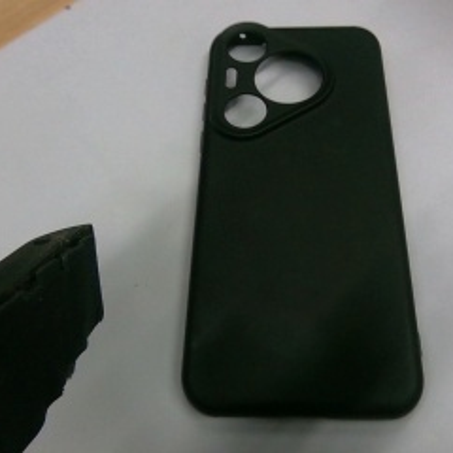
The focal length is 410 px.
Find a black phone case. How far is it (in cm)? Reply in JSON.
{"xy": [302, 350], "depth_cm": 13.1}
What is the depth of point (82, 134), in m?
0.179
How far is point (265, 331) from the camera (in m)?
0.134
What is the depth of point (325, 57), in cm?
17.7
